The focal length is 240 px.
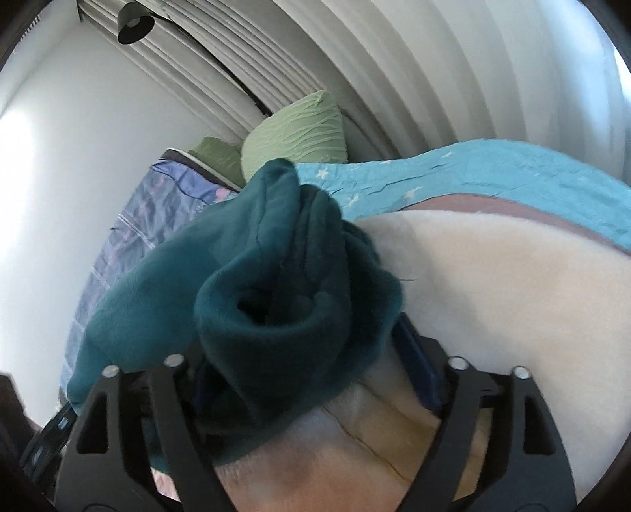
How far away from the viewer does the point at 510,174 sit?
0.146 metres

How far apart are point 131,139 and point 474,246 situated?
4.612 feet

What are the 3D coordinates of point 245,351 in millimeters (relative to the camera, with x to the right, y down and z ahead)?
(-22, 31, 71)

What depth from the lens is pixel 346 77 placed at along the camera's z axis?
497 millimetres

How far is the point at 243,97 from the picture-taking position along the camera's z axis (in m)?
0.783

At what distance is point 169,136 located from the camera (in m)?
0.990

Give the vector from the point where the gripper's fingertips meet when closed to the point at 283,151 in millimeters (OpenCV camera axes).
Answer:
(-79, -290, 436)

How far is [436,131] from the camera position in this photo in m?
0.496

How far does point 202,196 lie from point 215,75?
50.9 centimetres

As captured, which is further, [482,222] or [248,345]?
[482,222]

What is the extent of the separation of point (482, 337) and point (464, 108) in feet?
1.737

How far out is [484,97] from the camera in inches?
12.53

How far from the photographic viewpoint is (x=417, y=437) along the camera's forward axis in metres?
0.074

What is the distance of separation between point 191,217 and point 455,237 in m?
0.909

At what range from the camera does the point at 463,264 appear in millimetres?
105

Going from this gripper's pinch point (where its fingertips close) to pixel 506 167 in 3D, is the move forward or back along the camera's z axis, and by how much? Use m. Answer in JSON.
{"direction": "forward", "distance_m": 0.025}

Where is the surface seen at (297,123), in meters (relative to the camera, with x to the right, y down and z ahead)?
(-0.040, -0.299, 0.498)

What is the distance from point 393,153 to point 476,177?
523mm

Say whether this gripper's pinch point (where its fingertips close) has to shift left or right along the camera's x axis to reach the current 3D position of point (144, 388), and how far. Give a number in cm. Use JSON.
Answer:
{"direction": "left", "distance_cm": 5.9}

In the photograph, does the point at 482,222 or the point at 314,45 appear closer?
the point at 482,222

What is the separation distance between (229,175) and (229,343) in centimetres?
100.2

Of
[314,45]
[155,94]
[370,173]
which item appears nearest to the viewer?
[370,173]

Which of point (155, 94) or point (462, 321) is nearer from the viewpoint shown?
point (462, 321)

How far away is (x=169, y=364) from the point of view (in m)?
0.067

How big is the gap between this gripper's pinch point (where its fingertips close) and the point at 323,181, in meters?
0.323

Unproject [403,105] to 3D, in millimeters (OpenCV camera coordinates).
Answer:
(221, -372, 497)

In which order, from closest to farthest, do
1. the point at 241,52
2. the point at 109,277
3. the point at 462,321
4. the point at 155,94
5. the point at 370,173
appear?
the point at 462,321
the point at 370,173
the point at 241,52
the point at 109,277
the point at 155,94
